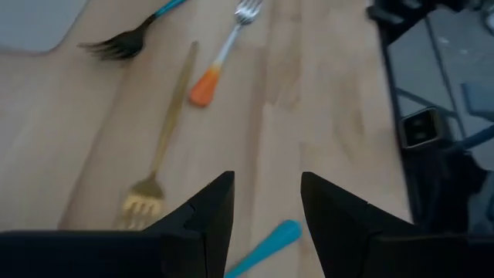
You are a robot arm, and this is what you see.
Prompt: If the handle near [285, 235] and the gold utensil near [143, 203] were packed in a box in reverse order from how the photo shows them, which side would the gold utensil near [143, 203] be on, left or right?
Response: Right.

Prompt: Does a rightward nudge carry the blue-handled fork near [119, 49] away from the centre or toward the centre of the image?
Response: Toward the centre.

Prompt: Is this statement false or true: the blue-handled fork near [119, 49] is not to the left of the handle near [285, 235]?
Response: False.

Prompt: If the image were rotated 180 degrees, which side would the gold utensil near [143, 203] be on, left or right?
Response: Right.

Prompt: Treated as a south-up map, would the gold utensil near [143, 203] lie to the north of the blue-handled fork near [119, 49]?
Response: Yes.

